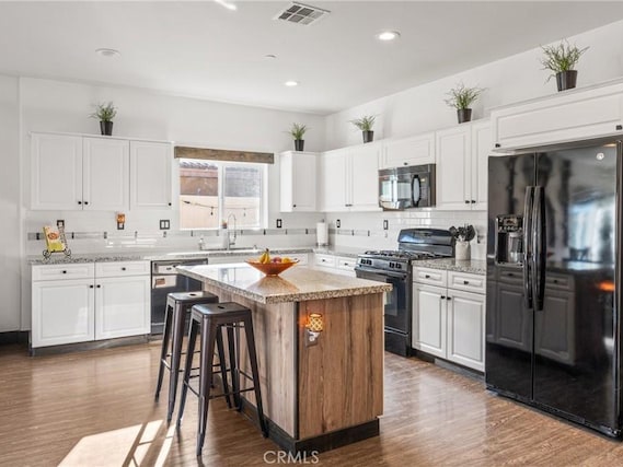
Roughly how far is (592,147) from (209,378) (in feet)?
8.78

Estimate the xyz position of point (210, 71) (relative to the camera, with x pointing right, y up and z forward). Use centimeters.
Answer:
(-99, 159, 477)

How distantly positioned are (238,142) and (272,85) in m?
1.13

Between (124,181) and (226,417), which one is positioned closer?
(226,417)

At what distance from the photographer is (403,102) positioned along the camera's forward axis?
5574 mm

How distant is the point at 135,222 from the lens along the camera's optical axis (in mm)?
5531

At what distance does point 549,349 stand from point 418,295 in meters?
1.39

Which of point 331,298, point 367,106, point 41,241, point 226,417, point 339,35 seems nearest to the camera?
point 331,298

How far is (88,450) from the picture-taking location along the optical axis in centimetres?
273

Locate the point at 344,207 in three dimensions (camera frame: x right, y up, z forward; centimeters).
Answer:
(40, 32, 603)

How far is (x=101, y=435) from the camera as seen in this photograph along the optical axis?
115 inches

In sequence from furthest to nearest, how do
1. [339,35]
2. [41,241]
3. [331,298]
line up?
[41,241]
[339,35]
[331,298]

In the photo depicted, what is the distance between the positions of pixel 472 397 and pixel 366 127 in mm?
3335

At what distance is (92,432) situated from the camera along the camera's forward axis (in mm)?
2956

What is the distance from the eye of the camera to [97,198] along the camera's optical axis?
506 cm

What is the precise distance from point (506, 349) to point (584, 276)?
2.60ft

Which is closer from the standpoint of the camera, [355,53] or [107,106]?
[355,53]

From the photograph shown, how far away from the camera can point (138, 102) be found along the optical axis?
554 cm

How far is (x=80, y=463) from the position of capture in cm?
258

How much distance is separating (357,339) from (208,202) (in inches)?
147

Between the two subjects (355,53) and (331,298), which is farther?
(355,53)

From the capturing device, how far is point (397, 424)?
3130mm

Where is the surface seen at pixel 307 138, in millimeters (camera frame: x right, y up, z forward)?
(-62, 1321, 6759)
